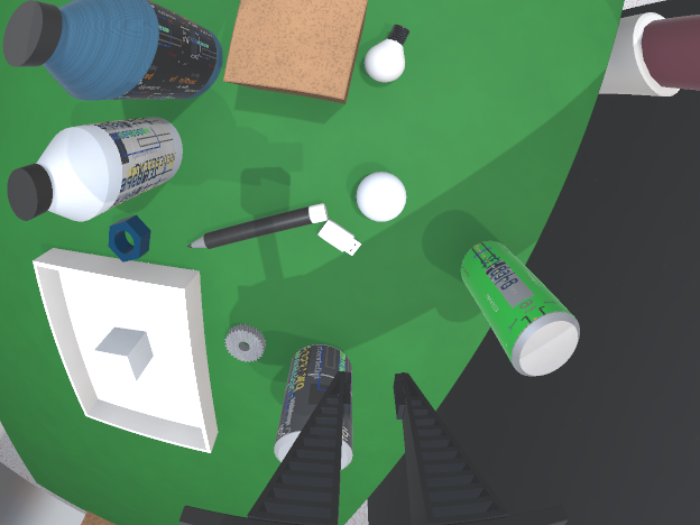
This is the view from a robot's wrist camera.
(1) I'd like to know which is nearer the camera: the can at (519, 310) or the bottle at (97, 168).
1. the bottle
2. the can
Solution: 1
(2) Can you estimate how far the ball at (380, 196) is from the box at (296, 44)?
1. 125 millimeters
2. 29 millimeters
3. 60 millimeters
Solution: 1
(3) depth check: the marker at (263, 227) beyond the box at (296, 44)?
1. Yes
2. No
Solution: 1
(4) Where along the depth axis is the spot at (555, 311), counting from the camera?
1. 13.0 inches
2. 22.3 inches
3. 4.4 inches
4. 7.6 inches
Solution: 4
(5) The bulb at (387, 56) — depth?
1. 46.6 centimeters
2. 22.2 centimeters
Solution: 2
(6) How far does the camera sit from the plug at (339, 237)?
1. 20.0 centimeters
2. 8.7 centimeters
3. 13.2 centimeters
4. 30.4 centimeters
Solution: 4
